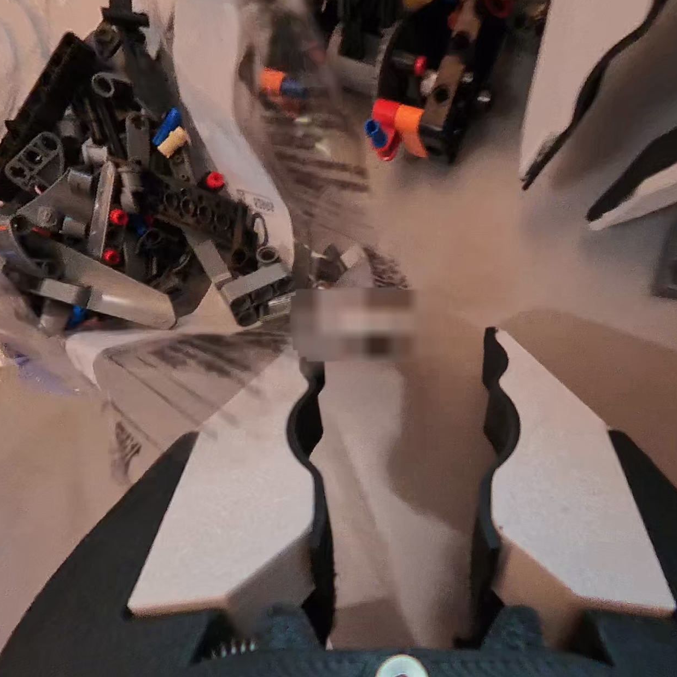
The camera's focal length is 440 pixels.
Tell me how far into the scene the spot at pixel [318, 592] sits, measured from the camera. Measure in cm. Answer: Estimated at 17.1 cm.
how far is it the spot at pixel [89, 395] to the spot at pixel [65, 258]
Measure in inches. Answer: 2.4 in
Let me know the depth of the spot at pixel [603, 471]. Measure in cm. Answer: Around 7.3 cm.
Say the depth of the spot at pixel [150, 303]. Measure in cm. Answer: Roughly 17.9 cm from the viewpoint.
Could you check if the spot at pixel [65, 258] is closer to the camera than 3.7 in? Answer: nope
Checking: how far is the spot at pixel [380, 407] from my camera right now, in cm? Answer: Estimated at 16.7 cm.
